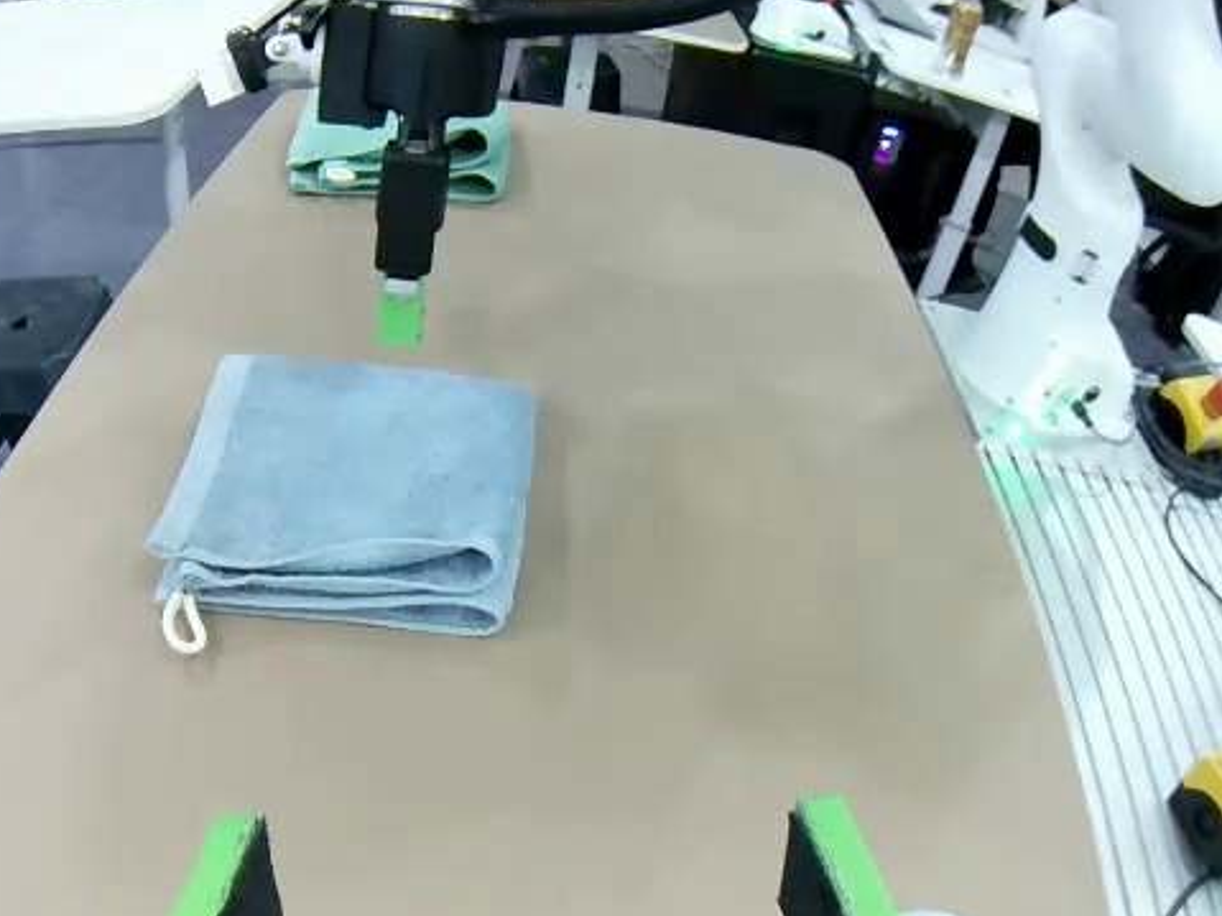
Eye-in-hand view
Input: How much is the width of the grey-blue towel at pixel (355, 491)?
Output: Approximately 18.8 centimeters
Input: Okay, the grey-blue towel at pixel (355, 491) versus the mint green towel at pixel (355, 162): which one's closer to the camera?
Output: The grey-blue towel
